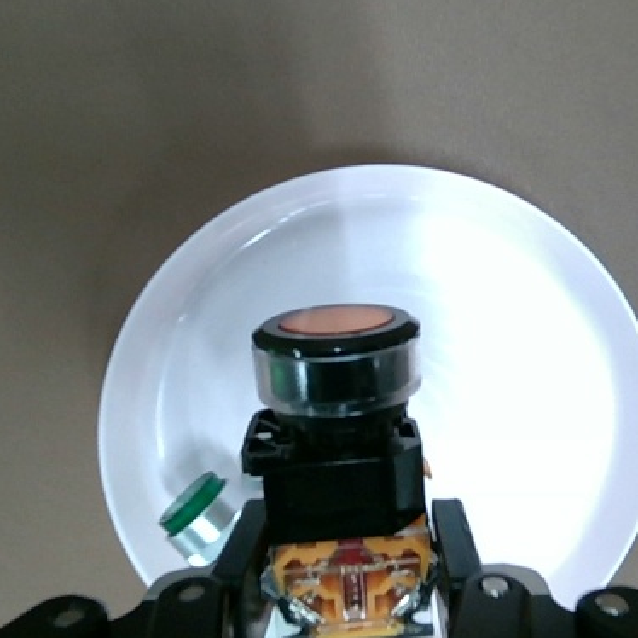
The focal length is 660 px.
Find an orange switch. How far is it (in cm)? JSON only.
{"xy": [336, 393], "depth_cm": 12.3}
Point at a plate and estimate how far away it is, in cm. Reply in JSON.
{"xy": [567, 393], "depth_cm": 23.1}
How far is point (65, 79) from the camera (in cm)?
20.9
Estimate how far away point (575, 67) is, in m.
0.22
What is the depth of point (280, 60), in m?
0.21
